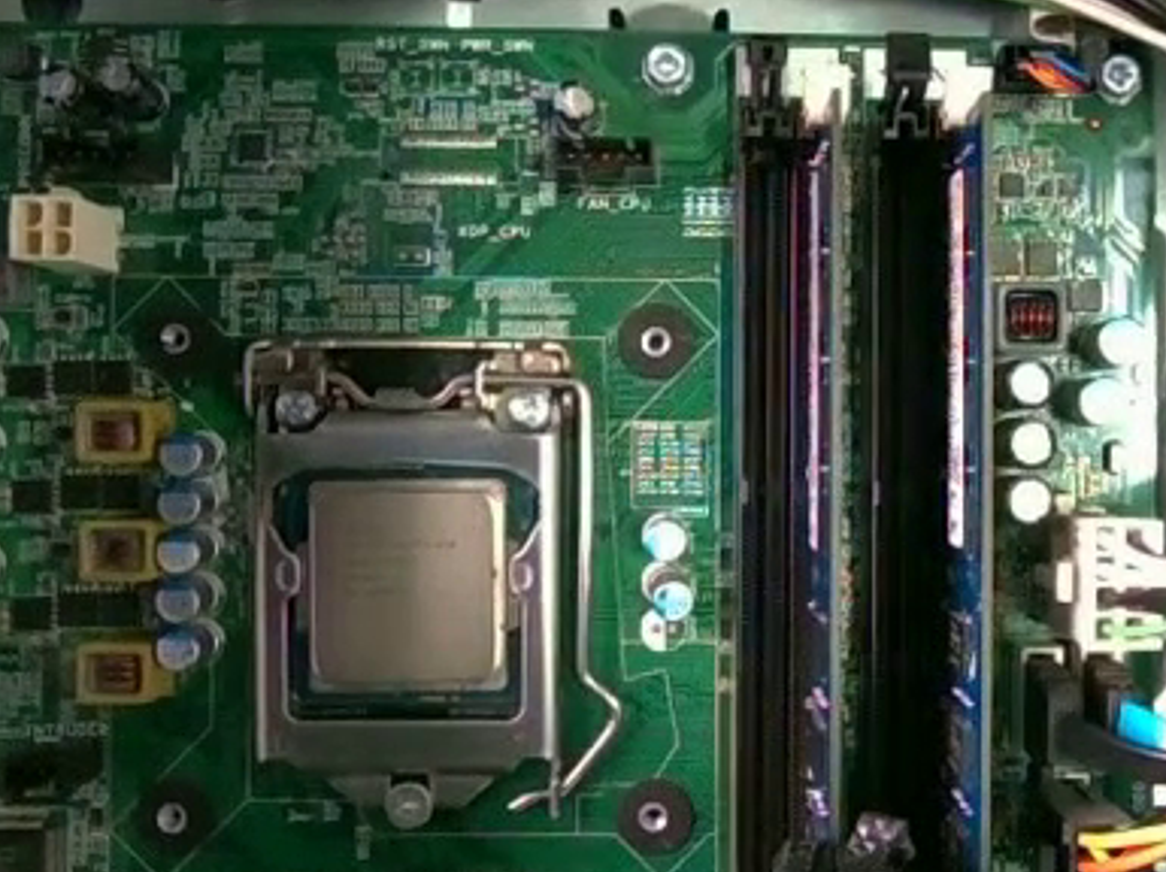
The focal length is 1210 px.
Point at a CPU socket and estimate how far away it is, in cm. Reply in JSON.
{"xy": [422, 467], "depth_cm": 18.3}
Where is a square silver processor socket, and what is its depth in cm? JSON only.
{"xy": [404, 552], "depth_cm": 18.2}
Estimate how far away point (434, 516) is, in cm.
18.3
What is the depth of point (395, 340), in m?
0.19
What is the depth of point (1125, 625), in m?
0.17
